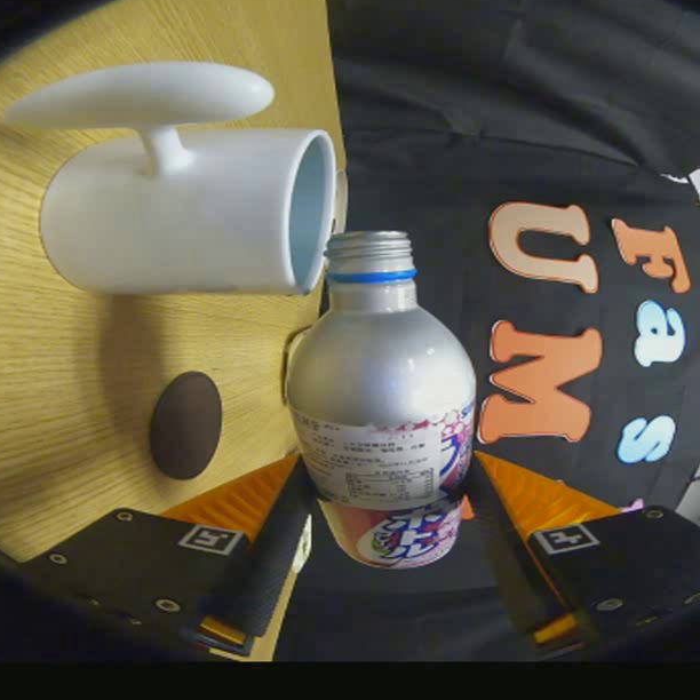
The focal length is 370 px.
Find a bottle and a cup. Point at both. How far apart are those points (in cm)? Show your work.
Bottle: pixel (382, 403), depth ≈ 9.9 cm
Cup: pixel (187, 228), depth ≈ 8.8 cm
Offset across the image ≈ 7.6 cm
Depth offset = 9.9 - 8.8 = 1.1 cm
Total distance = sqrt(offset across the image^2 + depth offset^2) = sqrt(7.6^2 + 1.1^2) = 7.7 cm
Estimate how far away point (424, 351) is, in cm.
10.6
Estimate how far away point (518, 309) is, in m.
0.82
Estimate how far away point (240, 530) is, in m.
0.08
